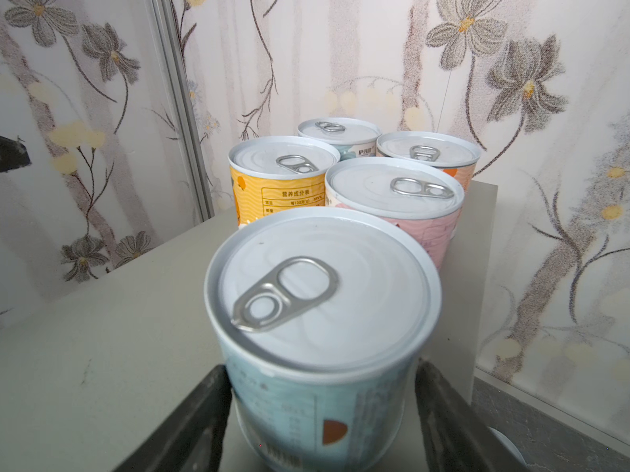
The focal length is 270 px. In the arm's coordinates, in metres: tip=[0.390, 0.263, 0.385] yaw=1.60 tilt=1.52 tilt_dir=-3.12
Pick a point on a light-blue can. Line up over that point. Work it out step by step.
Light-blue can: at (318, 330)
Going straight down, the gripper lands at: (319, 381)
Offset right in the picture: about -0.001 m
Offset up in the picture: about -0.007 m (measured parallel to the ground, though from here the point appears above the landing spot)
Picture right, in the arm's axes = (cos(yaw), sin(yaw)) = (cos(1.60), sin(1.60)) = (-0.029, 1.000)
Picture up, in the arm's axes = (-sin(yaw), cos(yaw)) = (-1.000, -0.029)
Move = offset right * picture right + offset up * picture up = -0.001 * (-0.029, 1.000) + (-0.007) * (-1.000, -0.029) = (0.007, -0.001) m
Goal = tip + move = (0.390, 0.263) + (0.007, -0.001) = (0.397, 0.262) m
Length of the move = sqrt(0.007^2 + (-0.001)^2) = 0.007 m
Lined up already (within 0.02 m)? 0.007 < 0.02, so yes
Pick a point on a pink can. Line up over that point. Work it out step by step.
Pink can: at (393, 197)
Going straight down, the gripper lands at: (319, 381)
Offset right in the picture: about 0.038 m
Offset up in the picture: about 0.070 m
Picture right, in the arm's axes = (cos(yaw), sin(yaw)) = (cos(1.60), sin(1.60)) = (-0.029, 1.000)
Picture up, in the arm's axes = (-sin(yaw), cos(yaw)) = (-1.000, -0.029)
Move = offset right * picture right + offset up * picture up = 0.038 * (-0.029, 1.000) + 0.070 * (-1.000, -0.029) = (-0.071, 0.036) m
Goal = tip + move = (0.390, 0.263) + (-0.071, 0.036) = (0.319, 0.299) m
Length of the move = sqrt((-0.071)^2 + 0.036^2) = 0.080 m
Lined up already (within 0.02 m)? 0.080 >= 0.02, so no
